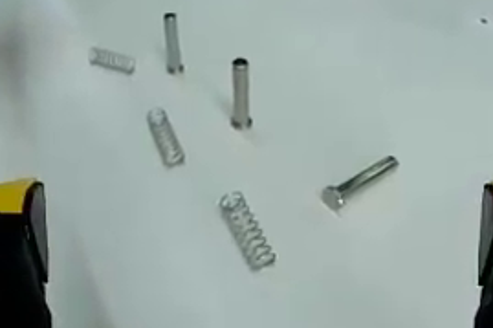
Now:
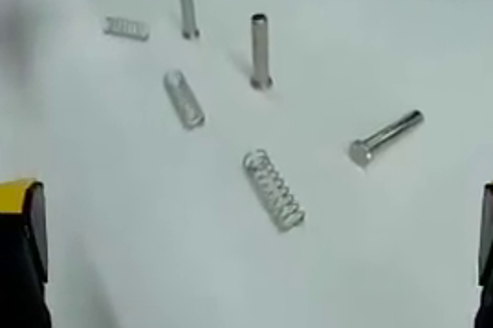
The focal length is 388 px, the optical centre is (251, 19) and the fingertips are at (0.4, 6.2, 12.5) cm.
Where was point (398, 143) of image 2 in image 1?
[371, 189]
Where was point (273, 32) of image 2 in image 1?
[254, 74]
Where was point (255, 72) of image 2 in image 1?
[236, 113]
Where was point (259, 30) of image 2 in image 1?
[240, 75]
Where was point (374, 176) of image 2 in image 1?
[347, 221]
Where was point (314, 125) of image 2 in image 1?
[292, 166]
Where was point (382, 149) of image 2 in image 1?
[355, 194]
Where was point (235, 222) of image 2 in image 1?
[210, 261]
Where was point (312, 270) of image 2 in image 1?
[282, 308]
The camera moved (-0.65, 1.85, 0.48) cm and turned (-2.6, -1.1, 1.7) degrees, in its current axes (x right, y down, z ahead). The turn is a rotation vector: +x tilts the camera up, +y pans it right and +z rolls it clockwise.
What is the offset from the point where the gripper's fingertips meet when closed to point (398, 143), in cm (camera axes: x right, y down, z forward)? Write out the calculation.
Same point in image 1: (371, 189)
Lens distortion: too large to triangulate
Estimated depth ≈ 23.2 cm
Right of the camera ≈ 9.6 cm
Down from the camera ≈ 8.1 cm
Offset = (right, down, depth) - fingertips = (9.6, 8.1, 23.2) - (0.4, 6.2, 12.5) = (9.2, 1.9, 10.7) cm
Between the fingers? no
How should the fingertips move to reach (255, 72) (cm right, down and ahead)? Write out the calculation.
Same point in image 1: (236, 113)
Lens distortion: too large to triangulate
Estimated depth ≈ 28.5 cm
Right of the camera = (x - centre x) × depth / focal length = (255 - 251) × 28.5 / 388 = 0.3 cm
Down from the camera = (y - centre y) × depth / focal length = (72 - 19) × 28.5 / 388 = 3.9 cm
Offset = (right, down, depth) - fingertips = (0.3, 3.9, 28.5) - (0.4, 6.2, 12.5) = (-0.1, -2.3, 16.0) cm
Between the fingers? no
